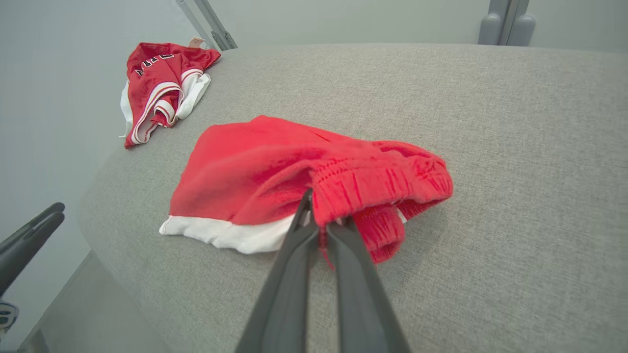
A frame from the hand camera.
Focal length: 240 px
What is the direct line distance between the point at <144, 176> and the point at <508, 224> in cm?

Just about 47.2 cm.

what is distance of the point at <144, 176> to the camera
(in cm)

Depth: 38.8 cm.

Checking: how far is the point at <539, 62> from the point at <355, 70> in cm?

About 21.4 cm.

